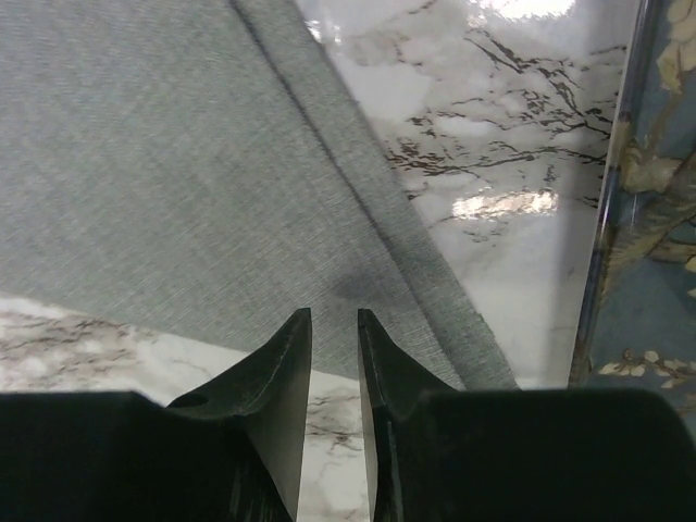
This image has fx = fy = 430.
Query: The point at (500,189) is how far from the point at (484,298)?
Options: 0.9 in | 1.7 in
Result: 1.7 in
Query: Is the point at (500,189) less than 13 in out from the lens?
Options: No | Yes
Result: Yes
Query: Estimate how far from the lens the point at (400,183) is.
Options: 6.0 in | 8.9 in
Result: 6.0 in
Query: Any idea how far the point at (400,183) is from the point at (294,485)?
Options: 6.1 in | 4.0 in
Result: 4.0 in
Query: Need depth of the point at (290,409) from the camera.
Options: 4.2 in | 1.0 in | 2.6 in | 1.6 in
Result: 4.2 in
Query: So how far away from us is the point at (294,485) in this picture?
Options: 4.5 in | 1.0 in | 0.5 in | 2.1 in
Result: 4.5 in
